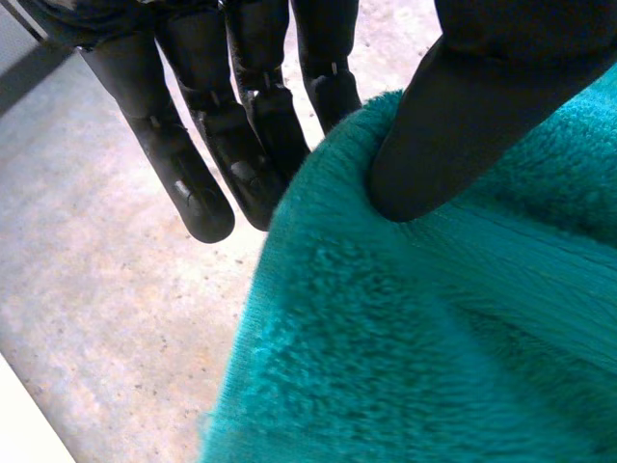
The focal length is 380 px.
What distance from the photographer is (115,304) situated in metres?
0.731

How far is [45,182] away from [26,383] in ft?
1.447

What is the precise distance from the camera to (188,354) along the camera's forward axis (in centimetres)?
66.9

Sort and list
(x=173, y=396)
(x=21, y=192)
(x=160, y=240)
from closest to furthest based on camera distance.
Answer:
(x=173, y=396), (x=160, y=240), (x=21, y=192)

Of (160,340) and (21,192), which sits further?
(21,192)

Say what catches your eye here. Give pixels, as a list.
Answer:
- green towel (435, 317)

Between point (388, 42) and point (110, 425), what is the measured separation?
89.7cm

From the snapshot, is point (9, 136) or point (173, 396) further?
point (9, 136)

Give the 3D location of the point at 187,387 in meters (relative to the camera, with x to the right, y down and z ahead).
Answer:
(-0.211, 0.264, 0.650)

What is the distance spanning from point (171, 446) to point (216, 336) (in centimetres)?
18.9

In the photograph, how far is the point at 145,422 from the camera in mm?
643

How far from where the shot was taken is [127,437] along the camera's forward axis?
640 millimetres

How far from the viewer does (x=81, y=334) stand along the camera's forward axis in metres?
0.723

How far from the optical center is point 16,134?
0.939 metres

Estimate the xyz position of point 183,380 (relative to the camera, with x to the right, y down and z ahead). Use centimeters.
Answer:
(-21.9, 25.4, 65.5)

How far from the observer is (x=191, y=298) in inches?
27.69

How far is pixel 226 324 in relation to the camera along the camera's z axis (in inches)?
26.53

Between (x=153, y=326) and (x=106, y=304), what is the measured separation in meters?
0.119
